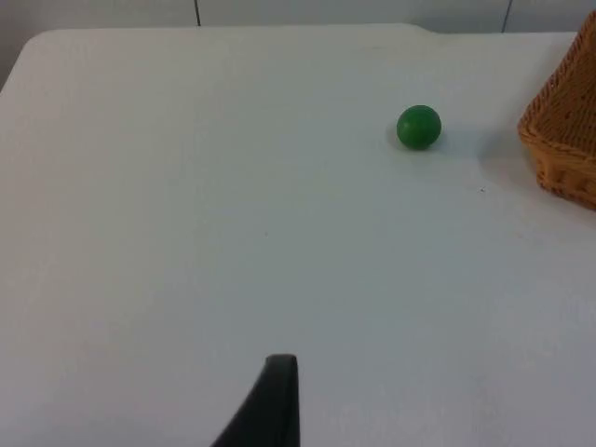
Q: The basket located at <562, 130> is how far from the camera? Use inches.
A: 22.9 inches
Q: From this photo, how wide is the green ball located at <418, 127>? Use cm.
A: 4.4 centimeters
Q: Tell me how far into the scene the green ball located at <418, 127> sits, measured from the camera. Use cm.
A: 56.9 centimeters
